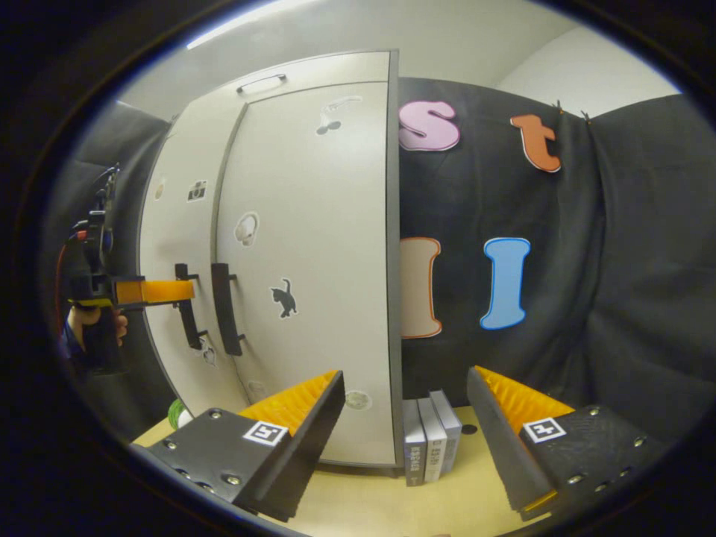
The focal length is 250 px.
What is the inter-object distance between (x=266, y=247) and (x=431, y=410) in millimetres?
461

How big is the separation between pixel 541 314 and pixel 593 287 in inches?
8.78

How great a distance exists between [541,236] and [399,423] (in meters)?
0.65

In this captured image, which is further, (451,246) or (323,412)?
(451,246)

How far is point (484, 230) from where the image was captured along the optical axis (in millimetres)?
568

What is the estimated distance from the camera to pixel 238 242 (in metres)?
0.31

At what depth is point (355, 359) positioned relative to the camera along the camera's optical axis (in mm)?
306

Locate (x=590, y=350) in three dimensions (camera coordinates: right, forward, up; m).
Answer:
(0.745, 0.458, -0.313)

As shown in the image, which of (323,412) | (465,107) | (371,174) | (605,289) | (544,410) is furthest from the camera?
(465,107)

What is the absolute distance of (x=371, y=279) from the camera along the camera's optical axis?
29.6cm

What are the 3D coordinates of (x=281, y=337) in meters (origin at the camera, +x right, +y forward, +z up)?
(-0.112, 0.315, -0.108)

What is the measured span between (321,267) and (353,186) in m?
0.12

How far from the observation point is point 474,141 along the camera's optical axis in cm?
54.9

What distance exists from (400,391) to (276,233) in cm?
30.7

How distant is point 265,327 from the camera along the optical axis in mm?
316

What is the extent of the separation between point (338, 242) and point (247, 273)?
0.458 feet

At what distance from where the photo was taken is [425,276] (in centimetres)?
60.8

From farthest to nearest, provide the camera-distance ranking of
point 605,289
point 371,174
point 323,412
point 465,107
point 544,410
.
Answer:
point 465,107, point 605,289, point 371,174, point 323,412, point 544,410

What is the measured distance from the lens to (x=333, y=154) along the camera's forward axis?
291 mm

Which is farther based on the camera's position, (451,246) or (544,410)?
(451,246)

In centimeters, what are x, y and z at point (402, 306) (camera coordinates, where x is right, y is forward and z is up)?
(11.8, 62.5, -11.5)

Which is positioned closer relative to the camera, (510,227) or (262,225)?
(262,225)

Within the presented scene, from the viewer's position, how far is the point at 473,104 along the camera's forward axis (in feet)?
1.80
